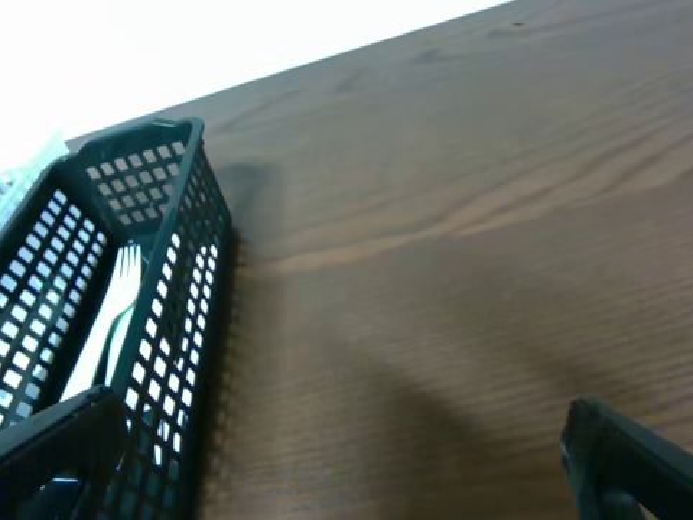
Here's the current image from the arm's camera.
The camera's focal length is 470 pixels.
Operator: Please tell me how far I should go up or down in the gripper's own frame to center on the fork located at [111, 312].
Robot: 3.8in down.
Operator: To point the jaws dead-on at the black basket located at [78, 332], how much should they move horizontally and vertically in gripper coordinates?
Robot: 7.2in left, 4.3in down.
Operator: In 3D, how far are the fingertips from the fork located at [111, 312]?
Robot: 10.9in.
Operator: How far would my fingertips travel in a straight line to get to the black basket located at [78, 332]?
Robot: 11.4in.
